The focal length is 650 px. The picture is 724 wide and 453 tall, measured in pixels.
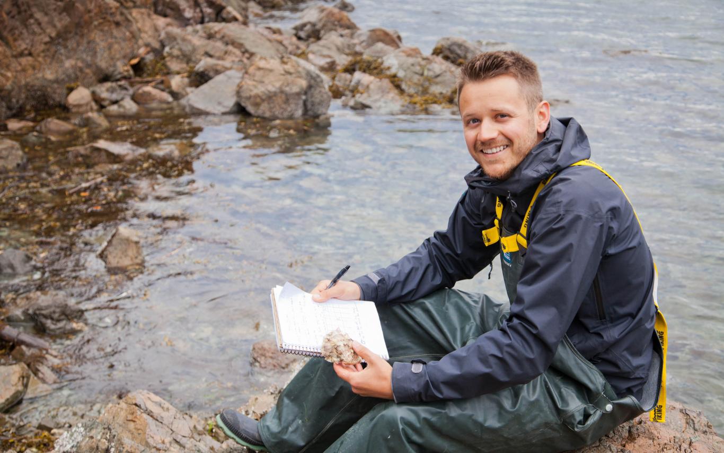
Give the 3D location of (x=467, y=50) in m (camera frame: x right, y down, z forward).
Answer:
(2.70, -4.53, 16.66)

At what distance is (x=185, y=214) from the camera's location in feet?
27.7

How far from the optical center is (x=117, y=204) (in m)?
8.68

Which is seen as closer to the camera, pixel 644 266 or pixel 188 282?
pixel 644 266

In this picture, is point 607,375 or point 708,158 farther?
point 708,158

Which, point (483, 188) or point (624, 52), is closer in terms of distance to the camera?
point (483, 188)

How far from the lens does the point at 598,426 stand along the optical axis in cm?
288

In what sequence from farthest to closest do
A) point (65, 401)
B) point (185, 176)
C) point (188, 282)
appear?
point (185, 176), point (188, 282), point (65, 401)

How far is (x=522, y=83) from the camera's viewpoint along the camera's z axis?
301 centimetres

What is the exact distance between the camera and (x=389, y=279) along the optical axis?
347 centimetres

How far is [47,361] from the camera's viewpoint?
5.42 meters

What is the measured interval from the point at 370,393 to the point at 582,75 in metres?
15.1

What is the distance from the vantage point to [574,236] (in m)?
2.63

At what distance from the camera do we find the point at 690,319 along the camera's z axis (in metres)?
6.24

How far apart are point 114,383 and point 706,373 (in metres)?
4.90

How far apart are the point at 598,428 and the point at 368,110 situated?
1138 cm

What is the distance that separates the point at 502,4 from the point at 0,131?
21.1m

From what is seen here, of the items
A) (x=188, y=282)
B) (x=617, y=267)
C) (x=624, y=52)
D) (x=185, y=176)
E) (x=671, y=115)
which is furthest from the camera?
(x=624, y=52)

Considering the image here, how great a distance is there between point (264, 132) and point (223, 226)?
169 inches

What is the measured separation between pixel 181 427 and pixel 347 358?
5.73 ft

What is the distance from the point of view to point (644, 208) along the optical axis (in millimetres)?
8617

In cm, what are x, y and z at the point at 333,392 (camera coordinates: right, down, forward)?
(-14, 81, 317)

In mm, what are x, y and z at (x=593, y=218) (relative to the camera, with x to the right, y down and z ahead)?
(946, -31, 2652)
